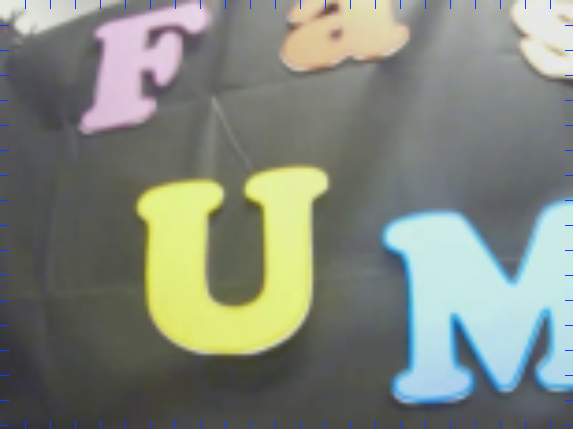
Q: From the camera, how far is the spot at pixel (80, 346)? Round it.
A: 0.82 m
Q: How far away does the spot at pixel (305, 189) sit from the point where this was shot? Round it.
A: 0.80 m
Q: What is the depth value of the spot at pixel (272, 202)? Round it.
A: 0.81 m
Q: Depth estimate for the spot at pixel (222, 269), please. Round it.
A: 0.81 m
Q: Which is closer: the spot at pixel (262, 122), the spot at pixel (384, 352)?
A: the spot at pixel (384, 352)
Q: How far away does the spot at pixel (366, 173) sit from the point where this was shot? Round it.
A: 0.78 m
